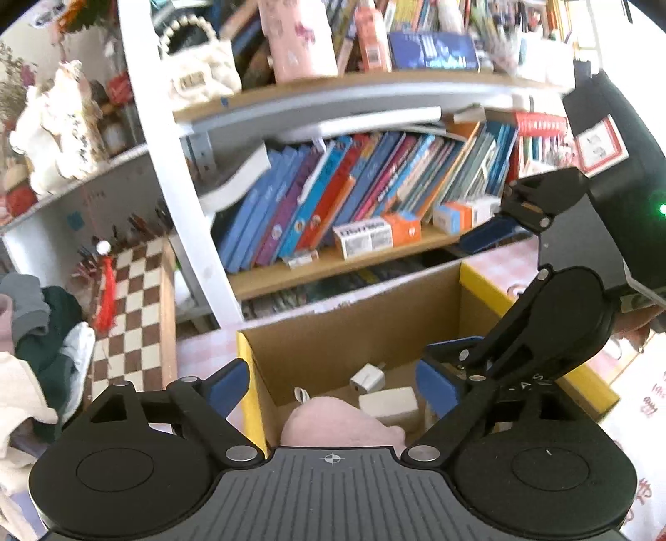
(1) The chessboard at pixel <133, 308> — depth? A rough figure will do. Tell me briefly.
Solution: Estimated at 15 inches.
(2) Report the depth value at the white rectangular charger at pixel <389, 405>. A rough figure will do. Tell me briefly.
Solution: Depth: 11 inches.
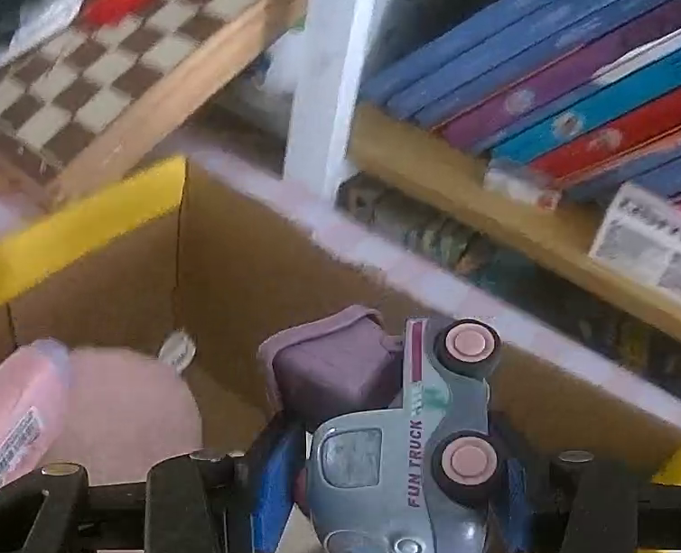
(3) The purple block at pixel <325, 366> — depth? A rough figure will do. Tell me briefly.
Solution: Estimated at 5 inches.
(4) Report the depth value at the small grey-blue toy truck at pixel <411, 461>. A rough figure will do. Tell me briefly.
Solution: Depth: 5 inches.
